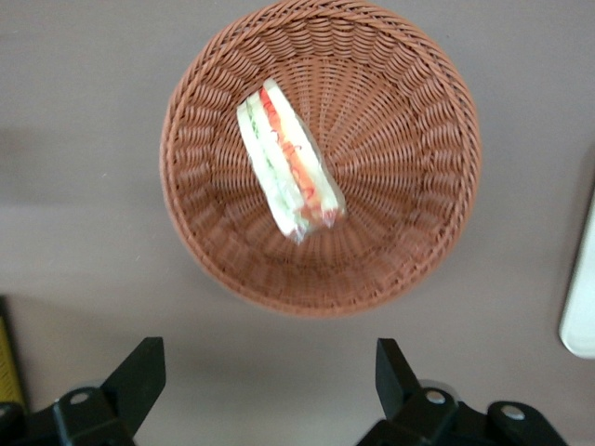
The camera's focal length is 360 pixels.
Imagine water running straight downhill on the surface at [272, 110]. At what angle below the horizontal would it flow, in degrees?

about 46 degrees

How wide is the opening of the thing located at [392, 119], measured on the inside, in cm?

about 27.1 cm

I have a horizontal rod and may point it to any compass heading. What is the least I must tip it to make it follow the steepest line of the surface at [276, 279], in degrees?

about 58 degrees

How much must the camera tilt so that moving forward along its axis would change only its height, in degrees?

about 16 degrees

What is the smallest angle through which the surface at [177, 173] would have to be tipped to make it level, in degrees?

about 65 degrees

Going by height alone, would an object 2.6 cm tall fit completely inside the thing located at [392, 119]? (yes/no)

yes

